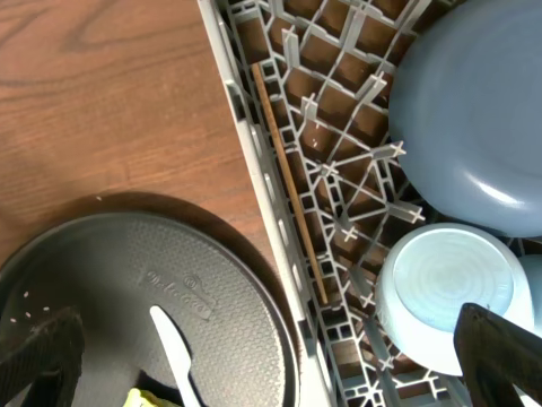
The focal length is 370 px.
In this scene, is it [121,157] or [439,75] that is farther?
[121,157]

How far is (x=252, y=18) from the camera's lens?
0.355 meters

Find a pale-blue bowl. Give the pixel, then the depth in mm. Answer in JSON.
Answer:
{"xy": [453, 295], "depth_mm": 269}

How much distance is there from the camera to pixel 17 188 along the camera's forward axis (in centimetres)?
40.3

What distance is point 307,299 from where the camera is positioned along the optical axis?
0.312 meters

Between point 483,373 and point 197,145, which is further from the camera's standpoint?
point 197,145

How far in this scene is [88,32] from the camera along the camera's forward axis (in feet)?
1.252

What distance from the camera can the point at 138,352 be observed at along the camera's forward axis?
15.74 inches

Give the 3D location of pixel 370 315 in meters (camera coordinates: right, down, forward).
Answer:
(0.099, 0.111, 0.361)

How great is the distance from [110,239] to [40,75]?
19.3 centimetres

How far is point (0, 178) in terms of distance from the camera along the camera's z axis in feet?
1.326

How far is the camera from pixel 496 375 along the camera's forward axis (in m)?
0.079

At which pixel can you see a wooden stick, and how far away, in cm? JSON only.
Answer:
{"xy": [291, 191], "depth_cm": 35.4}

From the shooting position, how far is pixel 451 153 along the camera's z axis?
10.31 inches

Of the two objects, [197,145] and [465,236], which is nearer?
[465,236]

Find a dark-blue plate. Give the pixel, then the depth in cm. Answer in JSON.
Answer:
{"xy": [521, 113], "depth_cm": 25.3}

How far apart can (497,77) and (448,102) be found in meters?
0.036

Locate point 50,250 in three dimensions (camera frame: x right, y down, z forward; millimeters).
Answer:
(-241, 51, 397)

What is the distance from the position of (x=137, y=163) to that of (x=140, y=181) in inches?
0.77

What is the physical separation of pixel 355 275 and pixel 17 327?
38.0 cm
